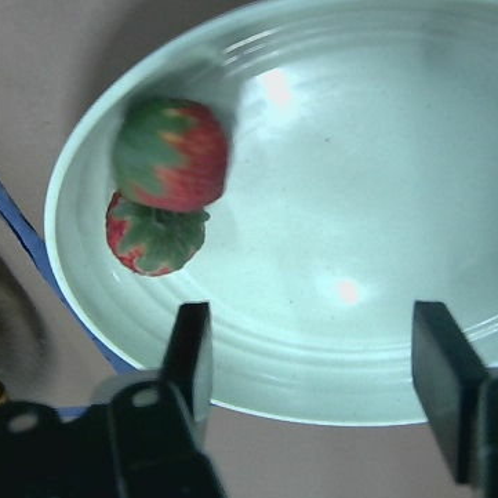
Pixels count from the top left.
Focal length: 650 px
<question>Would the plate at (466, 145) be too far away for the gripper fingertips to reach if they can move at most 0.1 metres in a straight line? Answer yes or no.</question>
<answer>no</answer>
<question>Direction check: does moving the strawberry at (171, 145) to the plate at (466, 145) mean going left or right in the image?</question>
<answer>right</answer>
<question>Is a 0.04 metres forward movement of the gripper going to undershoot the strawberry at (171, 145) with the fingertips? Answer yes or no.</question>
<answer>no</answer>
